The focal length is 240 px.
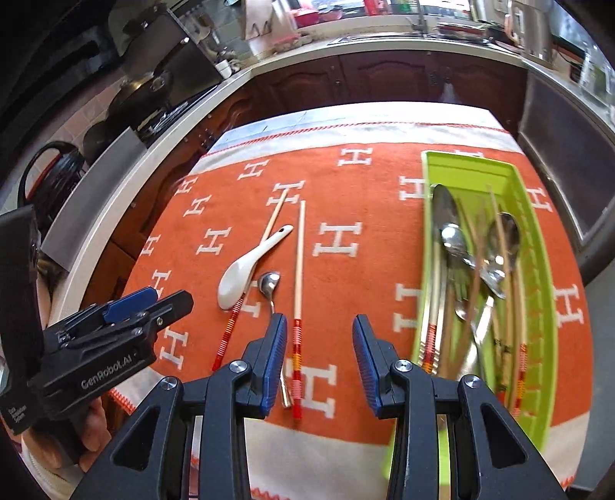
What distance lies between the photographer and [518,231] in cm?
16.5

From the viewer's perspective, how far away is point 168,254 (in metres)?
0.323

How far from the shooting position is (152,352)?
97 mm

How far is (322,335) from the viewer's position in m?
0.200

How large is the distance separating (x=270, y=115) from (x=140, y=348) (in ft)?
3.450

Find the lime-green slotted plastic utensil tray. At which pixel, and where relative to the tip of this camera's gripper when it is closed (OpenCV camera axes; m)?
(473,173), offset (0.179, -0.140, 0.087)

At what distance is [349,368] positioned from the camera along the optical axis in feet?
0.588

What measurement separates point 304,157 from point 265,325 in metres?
0.263

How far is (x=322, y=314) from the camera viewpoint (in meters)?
0.210

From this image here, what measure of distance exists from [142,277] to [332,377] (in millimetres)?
346

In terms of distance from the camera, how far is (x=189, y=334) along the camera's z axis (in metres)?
0.235

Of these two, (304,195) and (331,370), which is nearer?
(331,370)

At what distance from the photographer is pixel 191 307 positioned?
6.28 inches

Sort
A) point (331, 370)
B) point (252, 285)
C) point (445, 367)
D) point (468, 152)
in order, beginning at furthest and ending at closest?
point (468, 152) > point (252, 285) > point (331, 370) > point (445, 367)

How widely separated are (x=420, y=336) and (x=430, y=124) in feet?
1.206

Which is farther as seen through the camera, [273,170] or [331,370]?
[273,170]

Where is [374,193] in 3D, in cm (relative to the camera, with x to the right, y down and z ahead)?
(6.8, -8.4, 27.0)

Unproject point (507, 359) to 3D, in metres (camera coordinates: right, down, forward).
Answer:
(0.152, 0.077, 0.132)
